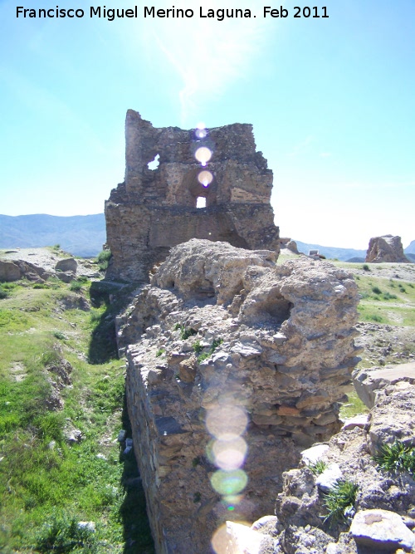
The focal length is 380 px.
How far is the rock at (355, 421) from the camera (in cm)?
261.7
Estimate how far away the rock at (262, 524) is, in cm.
243.6
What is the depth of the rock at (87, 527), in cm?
437.9
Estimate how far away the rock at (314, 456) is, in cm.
247.7
